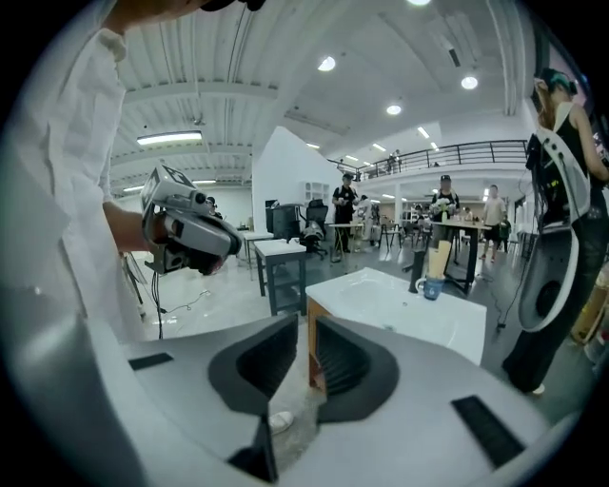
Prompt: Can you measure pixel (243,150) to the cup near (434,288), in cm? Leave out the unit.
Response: 408.2

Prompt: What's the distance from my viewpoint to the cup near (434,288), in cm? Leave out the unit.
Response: 40.1

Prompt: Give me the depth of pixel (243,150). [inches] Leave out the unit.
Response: 117.7

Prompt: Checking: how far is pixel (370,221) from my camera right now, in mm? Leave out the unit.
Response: 3952

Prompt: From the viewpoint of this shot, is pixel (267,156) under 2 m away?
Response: no

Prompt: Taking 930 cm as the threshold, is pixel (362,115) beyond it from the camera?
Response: no

